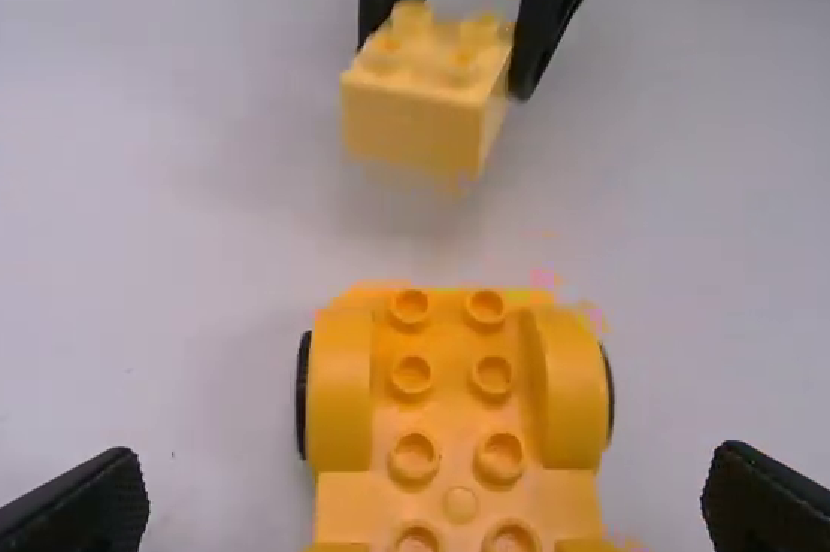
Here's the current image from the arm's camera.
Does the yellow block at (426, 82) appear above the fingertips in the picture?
yep

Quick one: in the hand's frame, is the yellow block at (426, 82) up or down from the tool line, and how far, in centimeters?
5.3 cm up

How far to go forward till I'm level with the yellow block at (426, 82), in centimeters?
about 6.0 cm

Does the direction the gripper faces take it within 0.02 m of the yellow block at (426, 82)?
nope

